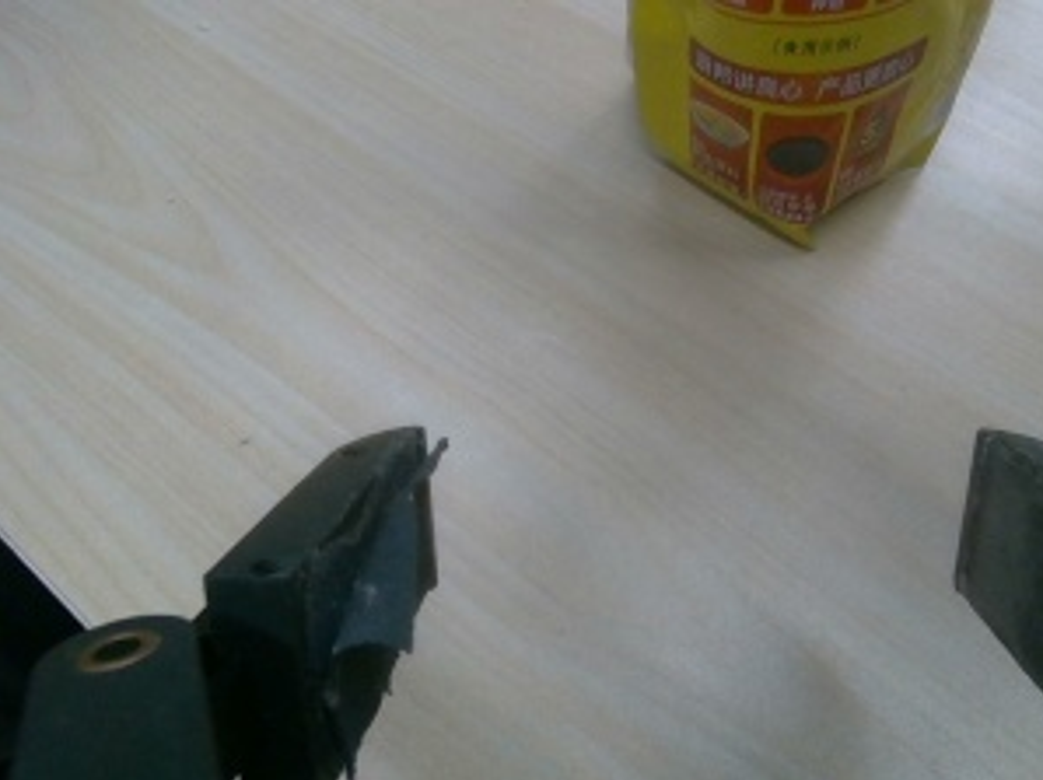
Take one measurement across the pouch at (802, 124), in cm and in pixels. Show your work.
Real size ≈ 7.0 cm
Endpoints: (642, 124), (943, 124)
Apparent size = 943 - 642 = 301 px
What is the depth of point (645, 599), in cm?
13.1
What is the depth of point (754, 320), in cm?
16.4
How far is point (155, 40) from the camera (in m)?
0.20
